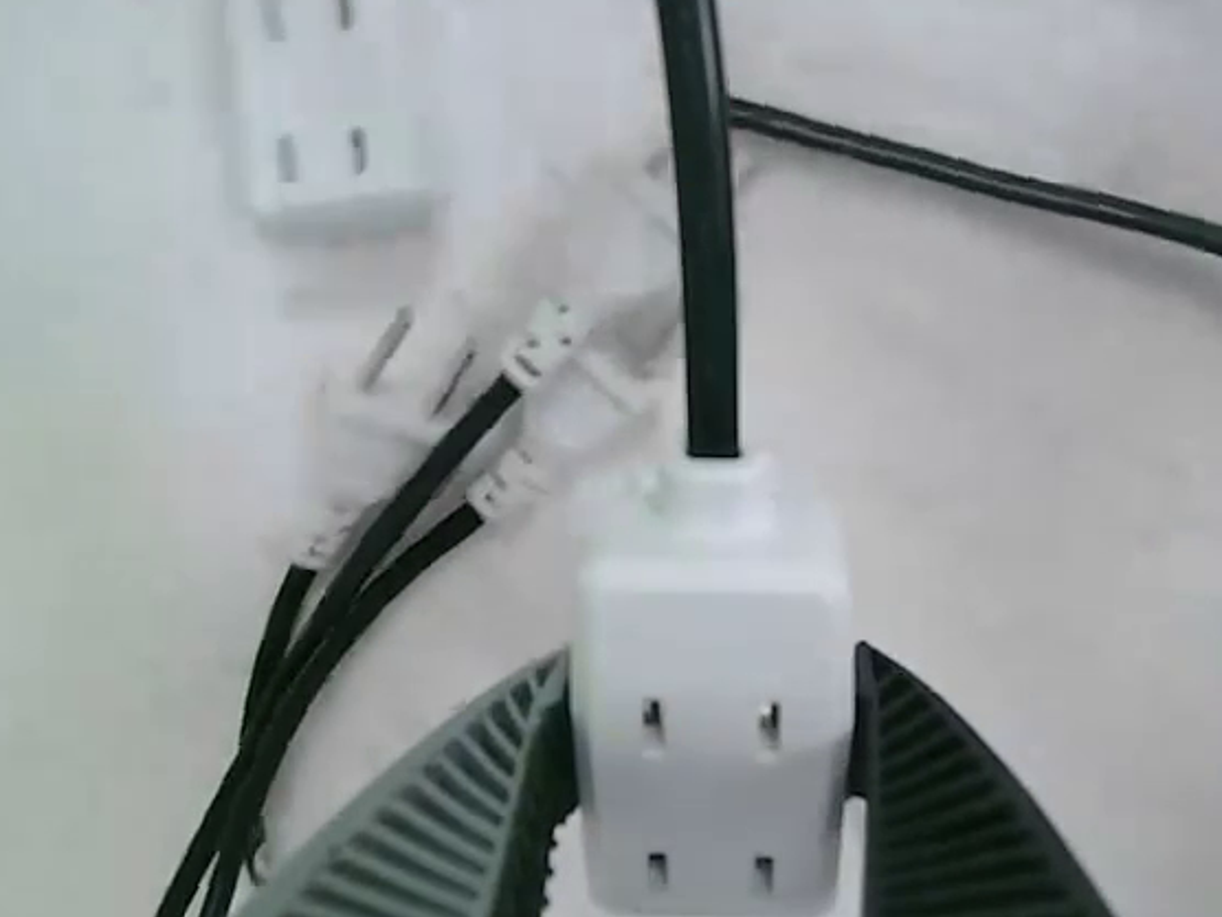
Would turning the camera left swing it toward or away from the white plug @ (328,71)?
toward

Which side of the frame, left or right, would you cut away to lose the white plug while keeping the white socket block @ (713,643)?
left

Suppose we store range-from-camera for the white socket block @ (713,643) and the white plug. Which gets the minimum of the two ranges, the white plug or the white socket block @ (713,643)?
the white socket block

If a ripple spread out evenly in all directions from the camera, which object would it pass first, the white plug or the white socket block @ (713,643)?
the white socket block

